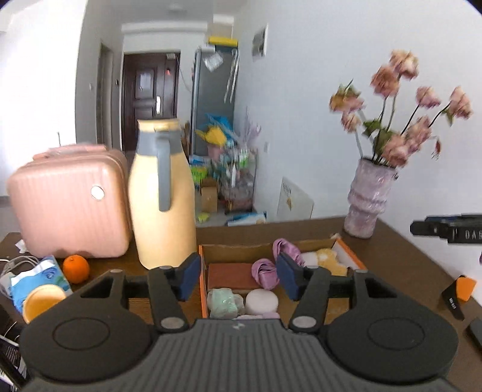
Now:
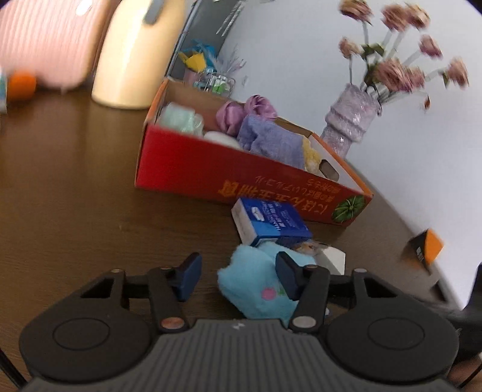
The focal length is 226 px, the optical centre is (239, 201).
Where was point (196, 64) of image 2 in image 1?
[216, 138]
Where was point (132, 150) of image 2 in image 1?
hidden
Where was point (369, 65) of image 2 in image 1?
[374, 139]
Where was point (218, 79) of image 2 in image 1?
[241, 153]
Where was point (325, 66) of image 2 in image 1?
[334, 120]
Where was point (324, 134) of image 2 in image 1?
[350, 214]
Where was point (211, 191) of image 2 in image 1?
hidden
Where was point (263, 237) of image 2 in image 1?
hidden
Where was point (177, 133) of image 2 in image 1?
hidden
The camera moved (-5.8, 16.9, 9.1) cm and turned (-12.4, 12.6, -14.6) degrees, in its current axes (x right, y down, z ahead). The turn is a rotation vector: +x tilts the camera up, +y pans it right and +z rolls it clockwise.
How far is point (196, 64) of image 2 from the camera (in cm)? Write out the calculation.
In image 1: (216, 138)
Lens distortion: too large to triangulate
Depth by eye ≈ 212.9 cm
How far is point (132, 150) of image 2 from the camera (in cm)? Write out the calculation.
In image 1: hidden, so can't triangulate
Depth by eye ≈ 25.6 cm
